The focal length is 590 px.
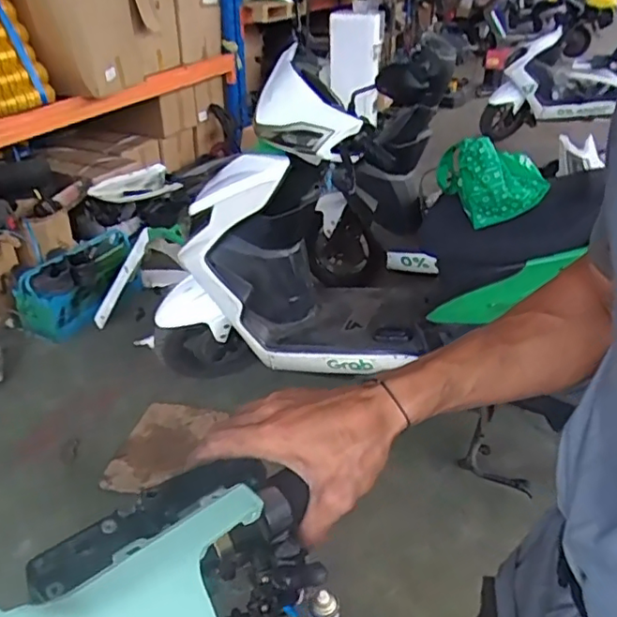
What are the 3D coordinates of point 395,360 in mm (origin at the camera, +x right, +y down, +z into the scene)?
(244, 146, 1652)

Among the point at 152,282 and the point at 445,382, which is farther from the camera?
the point at 152,282

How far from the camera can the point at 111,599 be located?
271 millimetres

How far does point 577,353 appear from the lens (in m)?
0.46

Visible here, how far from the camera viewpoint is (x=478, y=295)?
1.49 m

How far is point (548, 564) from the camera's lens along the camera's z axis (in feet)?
1.56

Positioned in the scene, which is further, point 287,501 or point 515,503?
point 515,503

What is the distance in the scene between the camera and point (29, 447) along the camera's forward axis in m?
1.95

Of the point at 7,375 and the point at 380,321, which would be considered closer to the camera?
the point at 380,321

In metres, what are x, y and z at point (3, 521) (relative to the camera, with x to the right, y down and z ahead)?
(-0.902, 0.630, 1.736)

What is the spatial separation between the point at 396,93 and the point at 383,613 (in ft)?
4.17

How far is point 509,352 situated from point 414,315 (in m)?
1.28

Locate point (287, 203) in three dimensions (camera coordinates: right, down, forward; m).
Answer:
(-0.060, -0.295, 1.659)

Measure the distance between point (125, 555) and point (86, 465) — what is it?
1810 millimetres

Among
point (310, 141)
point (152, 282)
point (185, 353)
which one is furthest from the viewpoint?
point (152, 282)

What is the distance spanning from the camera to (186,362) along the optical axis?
210.4 cm

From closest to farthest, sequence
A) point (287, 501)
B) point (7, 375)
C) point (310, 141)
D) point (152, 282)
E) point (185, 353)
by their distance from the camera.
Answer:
point (287, 501)
point (310, 141)
point (185, 353)
point (7, 375)
point (152, 282)

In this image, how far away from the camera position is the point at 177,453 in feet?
6.32

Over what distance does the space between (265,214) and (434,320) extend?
0.56 metres

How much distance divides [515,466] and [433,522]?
0.961 ft

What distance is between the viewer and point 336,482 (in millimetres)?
379

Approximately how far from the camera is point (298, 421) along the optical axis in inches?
15.31

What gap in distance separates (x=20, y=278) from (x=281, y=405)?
7.622 feet
